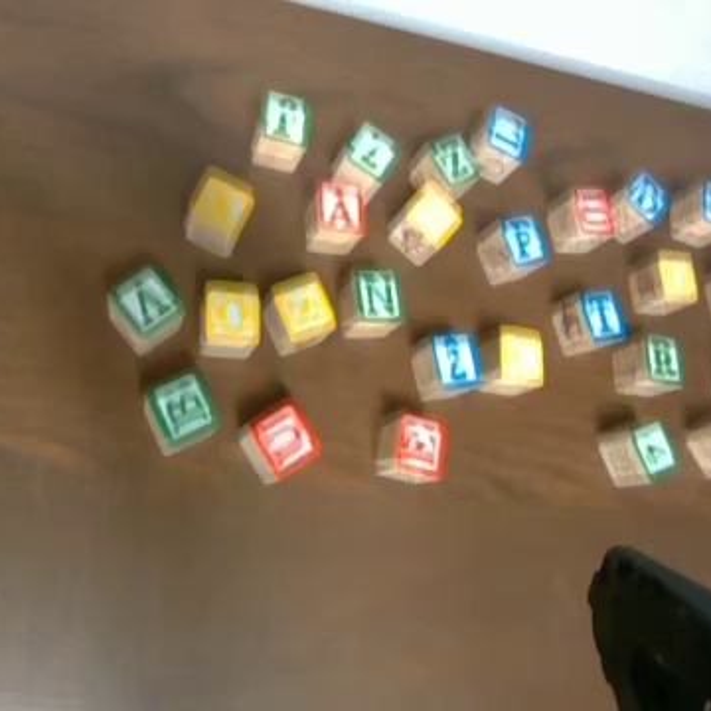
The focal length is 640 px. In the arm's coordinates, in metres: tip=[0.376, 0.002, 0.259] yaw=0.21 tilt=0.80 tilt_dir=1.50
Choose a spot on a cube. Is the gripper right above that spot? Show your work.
Cube: pixel (224, 200)
Where the gripper would land: (138, 562)
Offset right in the picture ≈ 0.033 m
Offset up in the picture ≈ 0.203 m
Picture right, in the arm's axes = (cos(yaw), sin(yaw)) = (cos(0.21), sin(0.21)) = (0.978, 0.208)
Picture up, in the arm's axes = (-sin(yaw), cos(yaw)) = (-0.208, 0.978)
Move = offset right × picture right + offset up × picture up = 0.033 × (0.978, 0.208) + 0.203 × (-0.208, 0.978) = (-0.010, 0.205) m
Goal = tip + move = (0.376, 0.002) + (-0.010, 0.205) = (0.366, 0.207) m
Length of the move = √((-0.010)² + 0.205²) = 0.205 m
Lined up (within 0.02 m)? 0.205 ≥ 0.02, so no
